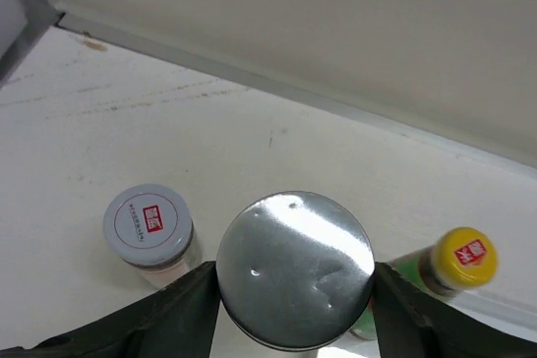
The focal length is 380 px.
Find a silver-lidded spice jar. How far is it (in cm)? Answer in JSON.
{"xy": [295, 268], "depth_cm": 13.2}
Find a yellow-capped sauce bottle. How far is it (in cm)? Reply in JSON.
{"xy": [462, 262], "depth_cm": 19.9}
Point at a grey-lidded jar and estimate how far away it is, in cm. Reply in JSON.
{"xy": [148, 223], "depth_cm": 28.0}
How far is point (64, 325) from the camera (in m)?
0.33
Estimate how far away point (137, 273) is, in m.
0.36
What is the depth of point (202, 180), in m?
0.40
